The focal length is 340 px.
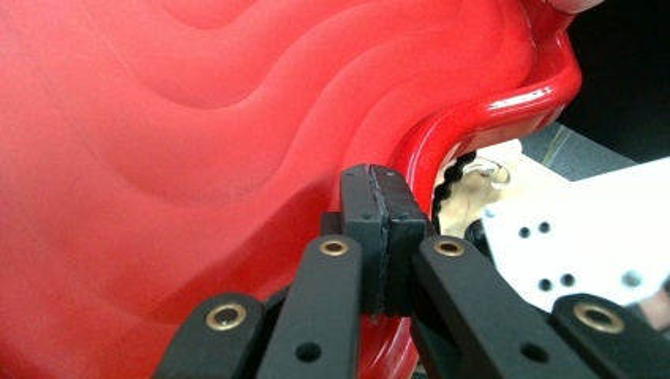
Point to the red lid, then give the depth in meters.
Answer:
(198, 158), 0.099 meters

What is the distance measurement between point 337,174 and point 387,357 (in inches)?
2.20

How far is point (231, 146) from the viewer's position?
104 mm

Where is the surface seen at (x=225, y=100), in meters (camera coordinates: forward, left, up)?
(0.106, 0.034, 0.028)

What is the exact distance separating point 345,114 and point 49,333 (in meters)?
0.105

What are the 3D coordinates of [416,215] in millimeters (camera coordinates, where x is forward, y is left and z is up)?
(81, -19, -6)

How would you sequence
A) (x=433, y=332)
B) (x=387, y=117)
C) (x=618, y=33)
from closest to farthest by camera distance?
(x=433, y=332) < (x=387, y=117) < (x=618, y=33)

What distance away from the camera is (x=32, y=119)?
8.3cm

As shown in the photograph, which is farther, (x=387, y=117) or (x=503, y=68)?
(x=503, y=68)

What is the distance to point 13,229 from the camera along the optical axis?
7.9 cm

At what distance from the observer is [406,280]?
0.272 feet

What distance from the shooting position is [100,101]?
3.55 inches

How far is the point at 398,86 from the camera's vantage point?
0.462ft

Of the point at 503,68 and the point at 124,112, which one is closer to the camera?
the point at 124,112

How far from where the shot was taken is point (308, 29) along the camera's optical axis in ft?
0.413

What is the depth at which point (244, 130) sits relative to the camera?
10.7 centimetres

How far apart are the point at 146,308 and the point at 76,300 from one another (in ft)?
0.052

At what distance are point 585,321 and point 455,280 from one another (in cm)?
2.1
